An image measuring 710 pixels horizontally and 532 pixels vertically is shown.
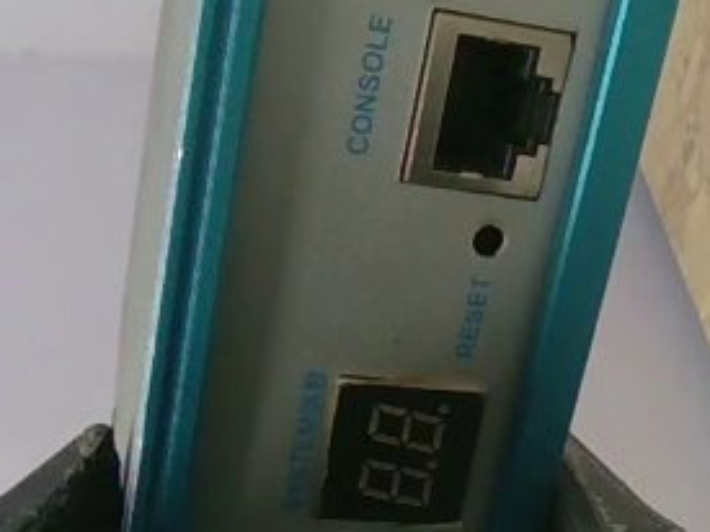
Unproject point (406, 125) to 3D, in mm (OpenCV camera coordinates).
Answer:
(5, -12, 97)

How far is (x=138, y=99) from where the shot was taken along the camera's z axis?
71.2cm

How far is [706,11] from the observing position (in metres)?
0.633

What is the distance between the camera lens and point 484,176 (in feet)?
0.327

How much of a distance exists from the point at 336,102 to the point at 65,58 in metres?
0.664

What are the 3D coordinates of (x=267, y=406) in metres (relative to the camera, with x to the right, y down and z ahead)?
(-0.008, 0.013, 0.104)

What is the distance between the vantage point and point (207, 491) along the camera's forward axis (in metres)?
0.106

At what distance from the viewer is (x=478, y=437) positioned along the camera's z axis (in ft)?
0.358

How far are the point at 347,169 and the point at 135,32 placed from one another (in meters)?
0.649

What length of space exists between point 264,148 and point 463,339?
0.027 meters

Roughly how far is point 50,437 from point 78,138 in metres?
0.205

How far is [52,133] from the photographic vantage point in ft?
2.238

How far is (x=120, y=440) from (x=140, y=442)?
27mm

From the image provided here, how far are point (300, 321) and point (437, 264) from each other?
1.4 cm

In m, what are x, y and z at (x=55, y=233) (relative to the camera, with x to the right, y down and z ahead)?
(-0.170, -0.018, 0.638)

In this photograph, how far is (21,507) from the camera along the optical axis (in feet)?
0.361

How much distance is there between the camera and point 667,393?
634mm

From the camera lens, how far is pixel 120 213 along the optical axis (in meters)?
0.654
